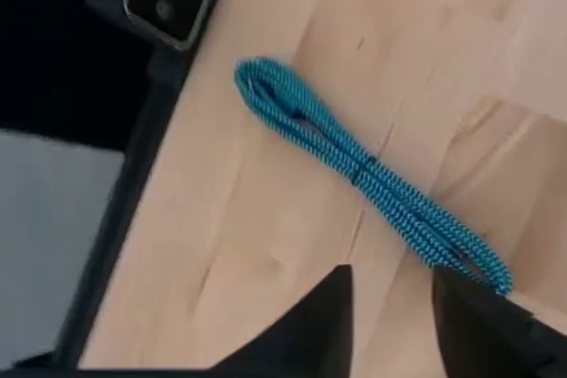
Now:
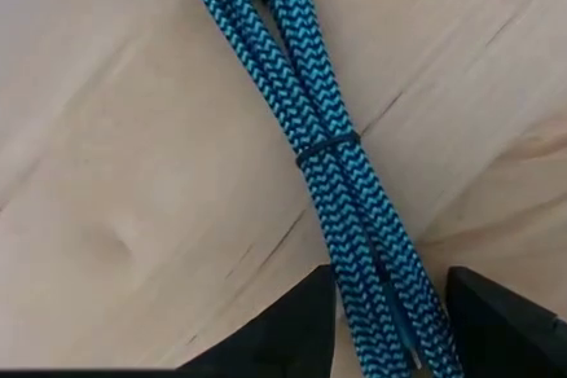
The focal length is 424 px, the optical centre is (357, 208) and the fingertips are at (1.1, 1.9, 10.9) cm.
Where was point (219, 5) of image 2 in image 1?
[285, 129]
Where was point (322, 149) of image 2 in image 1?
[360, 171]
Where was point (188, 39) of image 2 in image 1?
[273, 148]
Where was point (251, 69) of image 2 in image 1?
[312, 151]
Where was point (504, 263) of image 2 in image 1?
[475, 196]
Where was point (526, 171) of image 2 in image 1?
[469, 142]
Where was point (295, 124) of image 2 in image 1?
[343, 166]
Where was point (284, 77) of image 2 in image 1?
[328, 147]
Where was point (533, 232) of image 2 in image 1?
[484, 173]
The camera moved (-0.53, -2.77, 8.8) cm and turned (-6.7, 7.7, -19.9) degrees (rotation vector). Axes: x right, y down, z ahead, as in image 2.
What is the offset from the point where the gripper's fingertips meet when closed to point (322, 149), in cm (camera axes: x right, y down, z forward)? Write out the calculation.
Same point in image 1: (360, 171)
Lens distortion: small
Corrected for the turn = (360, 171) rotated by (6.7, -7.7, 19.9) degrees = (325, 114)
Disparity in y = 114 − 149 = -35 px
Pixels from centre = 114 − 208 = -94 px
Depth = (focal length × move down − pixels from centre × move ahead) / disparity = (424 × (-2.77) − (-94) × 8.8) / (-35) = (-1174.48 − (-827.2)) / (-35) = -347.28 / (-35) = 9.9 cm
Right of the camera = (x − centre x) × depth / focal length = (322 − 357) × 9.9 / 424 = -0.8 cm
Down from the camera = (y − centre y) × depth / focal length = (149 − 208) × 9.9 / 424 = -1.4 cm
Offset = (right, down, depth) − fingertips = (-0.8, -1.4, 9.9) − (1.1, 1.9, 10.9) = (-1.9, -3.3, -1.0) cm
Between the fingers? no
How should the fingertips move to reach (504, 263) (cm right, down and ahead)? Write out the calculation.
Same point in image 1: (475, 196)
Lens distortion: small
Corrected for the turn = (475, 196) rotated by (6.7, -7.7, 19.9) degrees = (422, 178)
Disparity in y = 178 − 263 = -85 px
Pixels from centre = 178 − 208 = -30 px
Depth = (focal length × move down − pixels from centre × move ahead) / disparity = (424 × (-2.77) − (-30) × 8.8) / (-85) = (-1174.48 − (-264)) / (-85) = -910.48 / (-85) = 10.7 cm
Right of the camera = (x − centre x) × depth / focal length = (504 − 357) × 10.7 / 424 = 3.7 cm
Down from the camera = (y − centre y) × depth / focal length = (263 − 208) × 10.7 / 424 = 1.4 cm
Offset = (right, down, depth) − fingertips = (3.7, 1.4, 10.7) − (1.1, 1.9, 10.9) = (2.6, -0.5, -0.2) cm
Between the fingers? maybe
